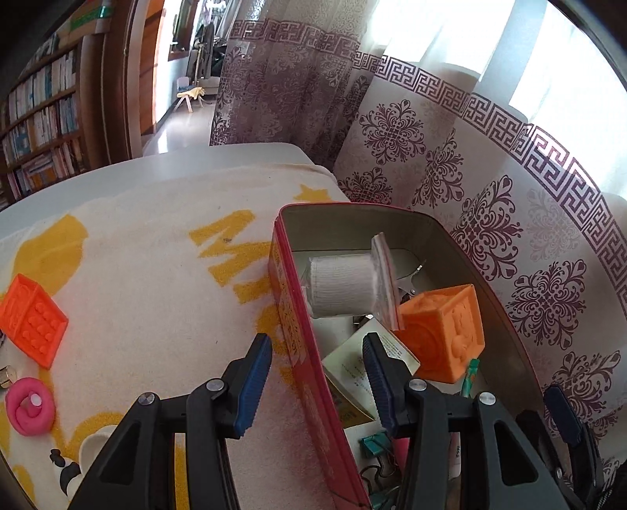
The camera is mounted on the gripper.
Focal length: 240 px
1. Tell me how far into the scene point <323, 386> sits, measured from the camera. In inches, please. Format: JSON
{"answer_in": 4.0}
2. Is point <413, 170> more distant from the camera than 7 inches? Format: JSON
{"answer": true}
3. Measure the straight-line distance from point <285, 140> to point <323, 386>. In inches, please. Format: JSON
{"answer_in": 18.4}
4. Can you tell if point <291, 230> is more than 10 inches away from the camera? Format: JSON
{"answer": false}
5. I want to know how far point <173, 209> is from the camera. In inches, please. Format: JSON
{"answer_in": 9.1}
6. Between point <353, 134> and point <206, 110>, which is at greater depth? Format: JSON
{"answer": "point <206, 110>"}
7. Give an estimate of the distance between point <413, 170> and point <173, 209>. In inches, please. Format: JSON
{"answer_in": 15.9}
